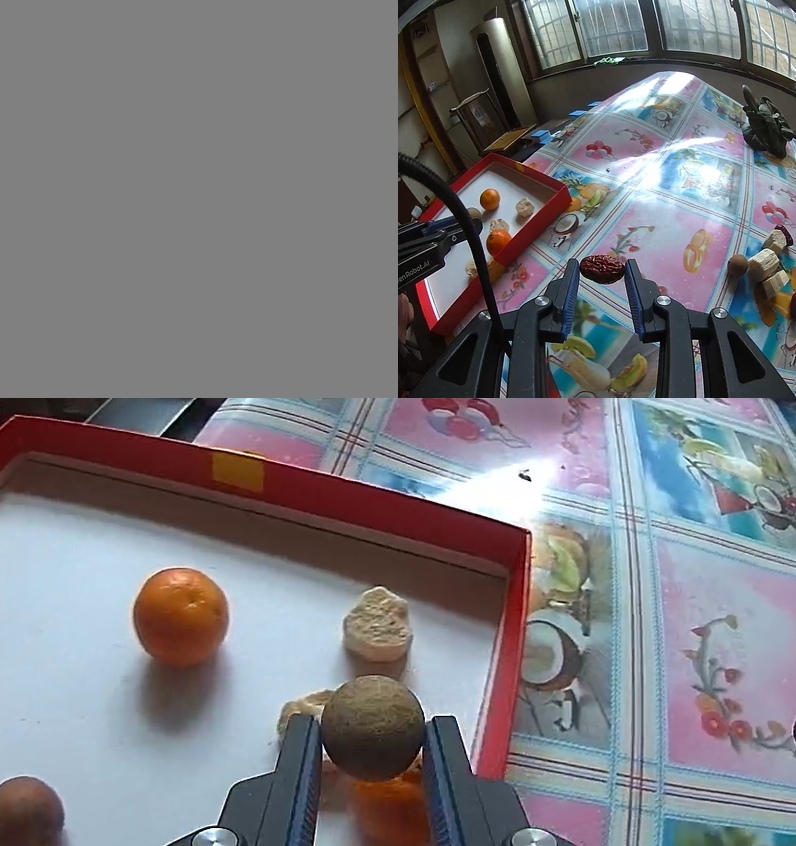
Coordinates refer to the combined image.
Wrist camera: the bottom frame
Could you estimate how far the orange @ x=181, y=616 is from the camera?
=> 18.1 cm
Not the length, the width: how wide is the orange @ x=181, y=616?
=> 3.3 cm
Camera-wise, the round brown fruit @ x=372, y=729 or the smaller brown fruit @ x=26, y=814, which is closer?
=> the round brown fruit
